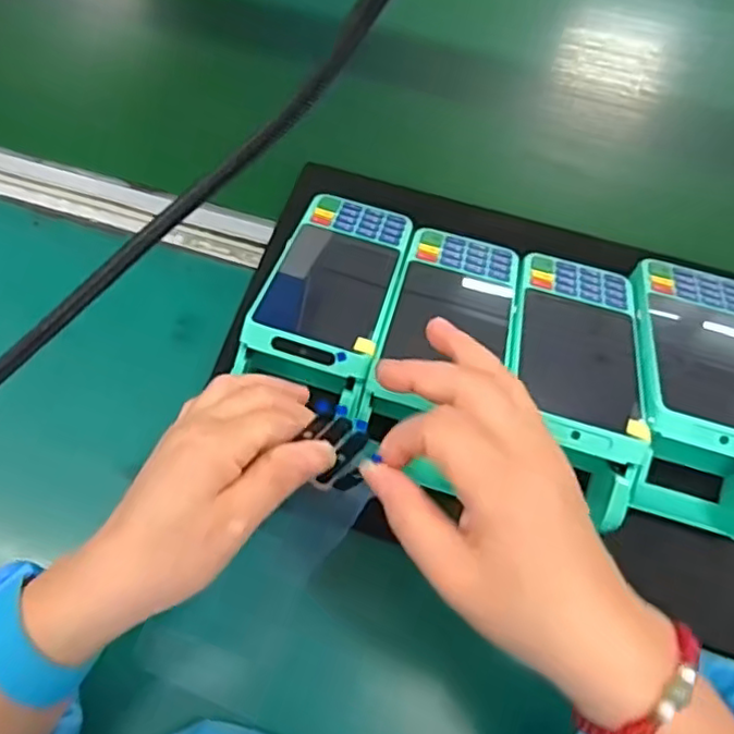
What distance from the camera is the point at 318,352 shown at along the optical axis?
1.230 feet

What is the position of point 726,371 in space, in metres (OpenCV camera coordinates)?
(0.244, 0.001, 0.480)

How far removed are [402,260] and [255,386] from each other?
156mm

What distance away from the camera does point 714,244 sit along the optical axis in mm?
1914

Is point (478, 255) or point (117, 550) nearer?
point (117, 550)

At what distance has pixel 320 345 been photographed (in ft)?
1.229

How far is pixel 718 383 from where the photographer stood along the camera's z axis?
1.584 ft

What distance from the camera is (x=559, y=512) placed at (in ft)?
0.851

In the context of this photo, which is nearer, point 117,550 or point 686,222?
point 117,550

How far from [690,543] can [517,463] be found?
0.739 ft

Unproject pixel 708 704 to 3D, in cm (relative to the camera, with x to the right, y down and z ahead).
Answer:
(13.3, 13.1, 29.0)

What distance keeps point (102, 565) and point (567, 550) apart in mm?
179

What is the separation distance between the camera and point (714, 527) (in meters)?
0.408

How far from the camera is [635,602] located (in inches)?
10.67

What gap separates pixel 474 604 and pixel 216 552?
10.5 cm

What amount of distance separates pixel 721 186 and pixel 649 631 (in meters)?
1.885

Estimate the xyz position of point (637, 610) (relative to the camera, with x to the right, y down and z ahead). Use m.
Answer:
(0.099, 0.088, 0.267)

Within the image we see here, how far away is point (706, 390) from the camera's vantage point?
19.17 inches

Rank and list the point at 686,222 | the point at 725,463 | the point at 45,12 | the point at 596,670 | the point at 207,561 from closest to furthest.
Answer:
1. the point at 596,670
2. the point at 207,561
3. the point at 725,463
4. the point at 45,12
5. the point at 686,222

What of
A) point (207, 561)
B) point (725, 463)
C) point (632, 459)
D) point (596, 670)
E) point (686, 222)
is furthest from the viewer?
point (686, 222)

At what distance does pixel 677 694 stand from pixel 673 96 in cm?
180.9

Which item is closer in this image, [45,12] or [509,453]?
[509,453]

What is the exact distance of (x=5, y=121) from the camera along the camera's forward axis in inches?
67.44
